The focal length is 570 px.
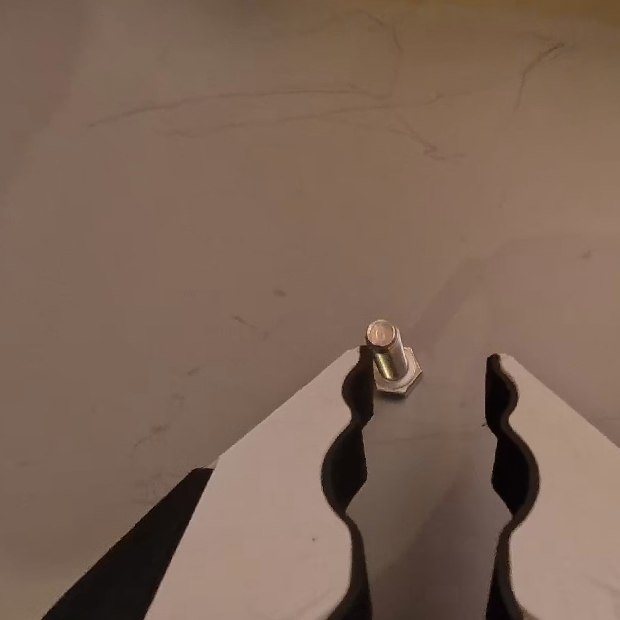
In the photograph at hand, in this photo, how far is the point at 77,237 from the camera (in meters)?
0.24

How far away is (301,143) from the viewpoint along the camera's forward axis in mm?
236

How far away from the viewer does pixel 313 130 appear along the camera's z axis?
0.24m

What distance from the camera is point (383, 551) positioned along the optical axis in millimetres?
166

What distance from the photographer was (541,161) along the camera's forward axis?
0.21 metres

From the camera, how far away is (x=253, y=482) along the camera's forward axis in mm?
91

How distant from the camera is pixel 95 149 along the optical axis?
0.844 ft

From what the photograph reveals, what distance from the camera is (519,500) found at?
92mm

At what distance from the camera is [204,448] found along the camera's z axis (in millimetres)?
195
